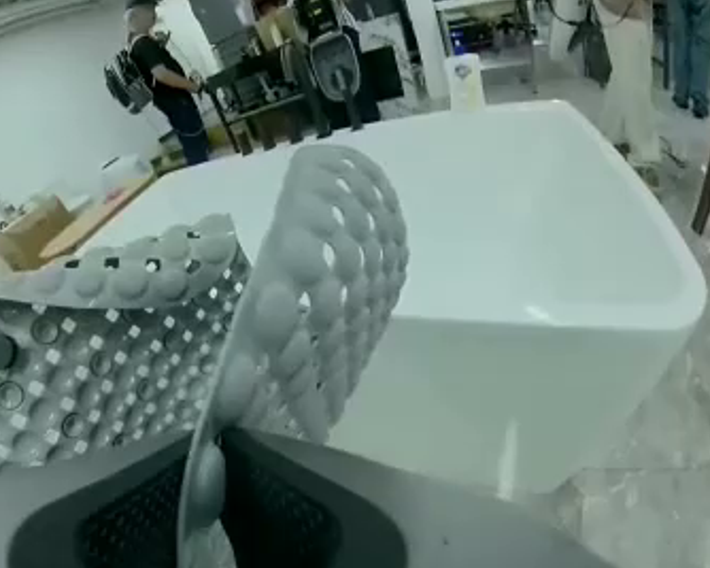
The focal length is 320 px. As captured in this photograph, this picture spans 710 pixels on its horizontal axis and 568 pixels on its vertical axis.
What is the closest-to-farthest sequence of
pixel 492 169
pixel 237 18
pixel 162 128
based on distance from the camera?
pixel 492 169 < pixel 237 18 < pixel 162 128

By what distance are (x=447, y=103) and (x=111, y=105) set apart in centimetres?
371.5

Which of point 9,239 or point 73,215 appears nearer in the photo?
point 9,239

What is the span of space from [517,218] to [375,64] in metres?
2.43

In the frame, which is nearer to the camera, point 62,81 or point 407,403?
point 407,403

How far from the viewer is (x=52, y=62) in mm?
1950

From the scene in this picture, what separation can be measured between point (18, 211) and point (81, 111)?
1.55 metres

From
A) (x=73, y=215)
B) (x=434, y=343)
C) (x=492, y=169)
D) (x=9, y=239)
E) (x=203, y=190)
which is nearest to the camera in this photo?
(x=434, y=343)

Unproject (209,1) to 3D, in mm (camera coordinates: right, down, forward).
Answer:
(-1218, -2973, 2432)

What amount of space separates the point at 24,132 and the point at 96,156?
0.91 metres

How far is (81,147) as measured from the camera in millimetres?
2486

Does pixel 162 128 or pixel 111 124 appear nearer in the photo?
pixel 111 124

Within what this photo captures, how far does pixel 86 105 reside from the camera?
245.9cm

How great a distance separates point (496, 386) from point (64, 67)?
4417mm

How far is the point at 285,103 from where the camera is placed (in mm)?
2819

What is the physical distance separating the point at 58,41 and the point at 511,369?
14.992 ft

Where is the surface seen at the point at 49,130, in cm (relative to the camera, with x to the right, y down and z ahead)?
(-297.8, -166.1, 208.1)

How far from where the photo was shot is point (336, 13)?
70.68 inches

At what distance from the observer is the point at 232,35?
8.808 feet

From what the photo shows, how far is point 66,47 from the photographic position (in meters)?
2.08

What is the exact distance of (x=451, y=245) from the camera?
486 mm

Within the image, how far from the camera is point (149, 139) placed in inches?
136.02

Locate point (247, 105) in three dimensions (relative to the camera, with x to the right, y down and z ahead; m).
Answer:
(-1.036, -1.958, 3.081)
